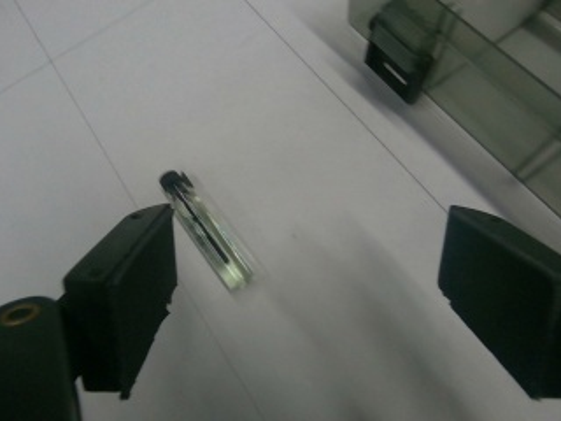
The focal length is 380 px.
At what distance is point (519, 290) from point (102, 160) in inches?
5.98

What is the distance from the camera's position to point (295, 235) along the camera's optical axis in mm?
140

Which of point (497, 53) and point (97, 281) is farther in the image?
point (497, 53)

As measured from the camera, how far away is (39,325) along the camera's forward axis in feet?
0.198

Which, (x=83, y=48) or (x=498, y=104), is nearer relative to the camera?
(x=498, y=104)

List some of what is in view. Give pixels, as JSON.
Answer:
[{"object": "small clear vial", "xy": [209, 230]}]

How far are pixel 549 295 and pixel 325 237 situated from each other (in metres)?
0.080

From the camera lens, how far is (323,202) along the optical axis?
0.468ft

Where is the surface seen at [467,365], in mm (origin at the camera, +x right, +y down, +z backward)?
(59, 49, -120)

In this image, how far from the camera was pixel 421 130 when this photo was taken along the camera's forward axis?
148 millimetres

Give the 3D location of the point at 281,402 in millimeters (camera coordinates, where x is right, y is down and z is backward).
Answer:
(0, 62, -122)

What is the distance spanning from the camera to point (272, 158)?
15.1cm

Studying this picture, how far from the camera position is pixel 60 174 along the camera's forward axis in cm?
15.8

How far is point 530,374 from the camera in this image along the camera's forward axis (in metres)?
0.070

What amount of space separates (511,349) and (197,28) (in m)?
0.173

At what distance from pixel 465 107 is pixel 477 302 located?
0.260ft

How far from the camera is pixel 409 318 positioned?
127 mm
